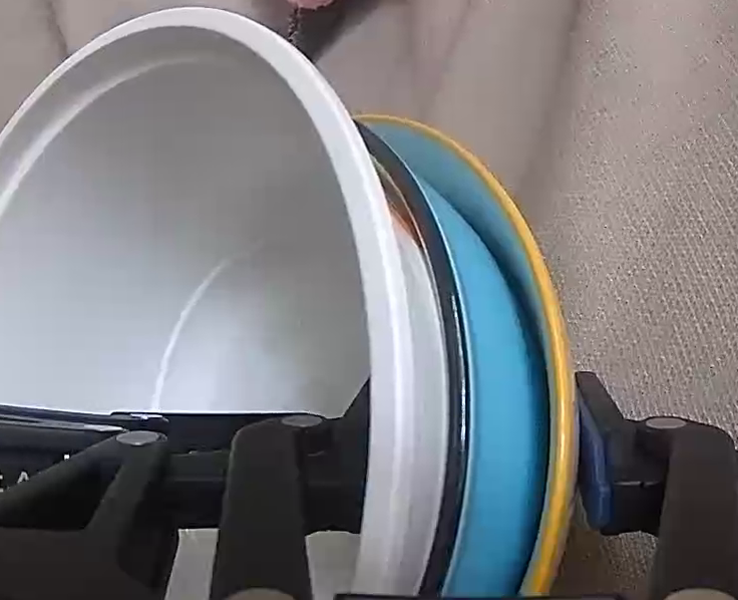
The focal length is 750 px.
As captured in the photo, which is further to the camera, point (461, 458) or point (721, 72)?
point (721, 72)

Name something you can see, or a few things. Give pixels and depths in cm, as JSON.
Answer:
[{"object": "white bowl", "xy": [148, 258], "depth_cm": 19.5}, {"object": "blue plate", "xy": [504, 418], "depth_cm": 10.7}]

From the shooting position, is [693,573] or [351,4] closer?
[693,573]

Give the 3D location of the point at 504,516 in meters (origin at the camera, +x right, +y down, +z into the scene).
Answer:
(0.019, 0.032, 0.106)

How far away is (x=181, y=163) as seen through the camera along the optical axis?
0.180 metres

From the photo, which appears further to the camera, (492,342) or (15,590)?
(492,342)

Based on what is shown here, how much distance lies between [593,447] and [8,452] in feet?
0.326

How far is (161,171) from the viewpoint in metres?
0.183

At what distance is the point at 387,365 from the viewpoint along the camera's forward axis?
0.097m

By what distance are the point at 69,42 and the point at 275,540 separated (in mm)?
495

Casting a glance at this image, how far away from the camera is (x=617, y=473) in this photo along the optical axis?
9.5 cm

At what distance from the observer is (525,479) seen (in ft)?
0.353

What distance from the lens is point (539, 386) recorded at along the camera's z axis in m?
0.113

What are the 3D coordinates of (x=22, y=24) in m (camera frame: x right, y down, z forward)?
(-0.262, -0.191, 0.484)

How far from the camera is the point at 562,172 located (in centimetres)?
20.4

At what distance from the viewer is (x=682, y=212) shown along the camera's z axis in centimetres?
16.8

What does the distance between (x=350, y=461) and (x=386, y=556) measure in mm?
16

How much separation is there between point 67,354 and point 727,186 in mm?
173
